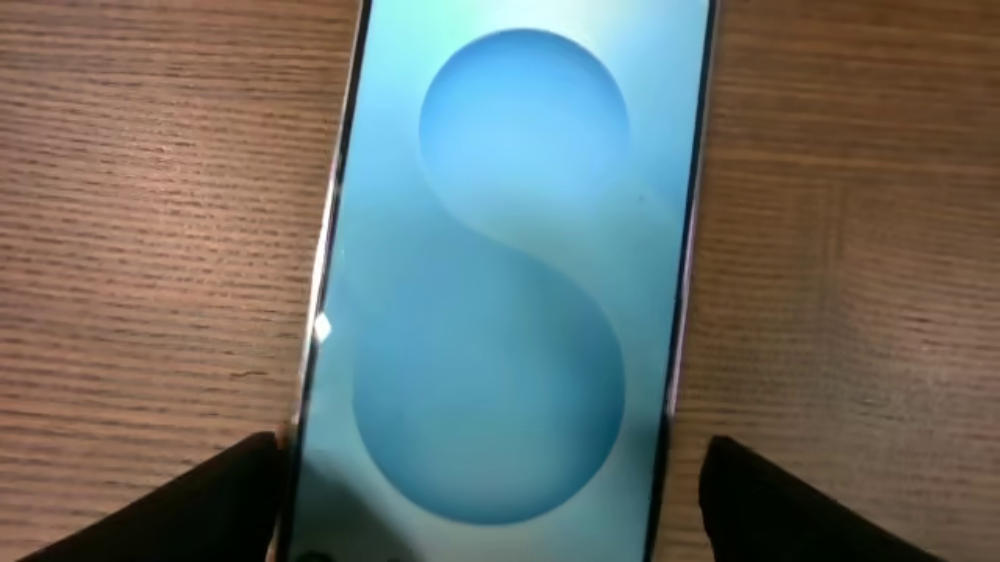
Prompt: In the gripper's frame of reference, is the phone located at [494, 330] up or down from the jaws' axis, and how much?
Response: up: 2.0 centimetres

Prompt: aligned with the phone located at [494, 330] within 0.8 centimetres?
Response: no

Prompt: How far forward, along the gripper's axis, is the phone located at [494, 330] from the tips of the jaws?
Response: 1.4 centimetres

